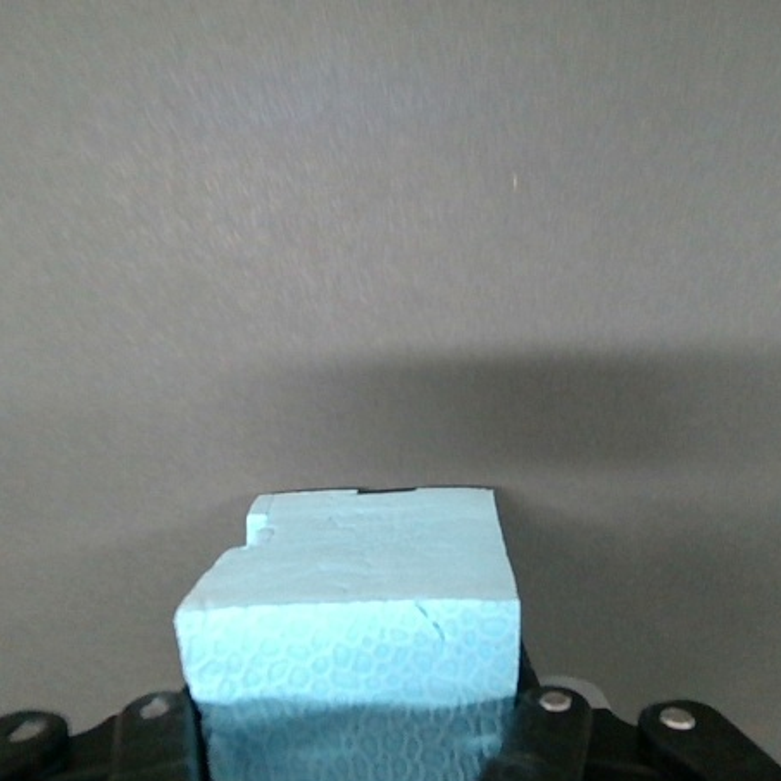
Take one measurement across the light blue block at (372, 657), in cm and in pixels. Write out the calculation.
Physical size ≈ 5.5 cm
Endpoints: (181, 657), (518, 657)
Apparent size = 518 - 181 = 337 px
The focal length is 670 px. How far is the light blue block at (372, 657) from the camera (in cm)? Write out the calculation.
Depth = focal length × physical size / apparent size = 670 × 5.5 / 337 = 10.9 cm
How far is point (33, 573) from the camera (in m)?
0.17
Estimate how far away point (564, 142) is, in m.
0.15
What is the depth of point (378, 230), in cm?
15.7
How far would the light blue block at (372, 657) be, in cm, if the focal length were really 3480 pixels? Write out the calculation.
Depth = focal length × physical size / apparent size = 3480 × 5.5 / 337 = 56.8 cm
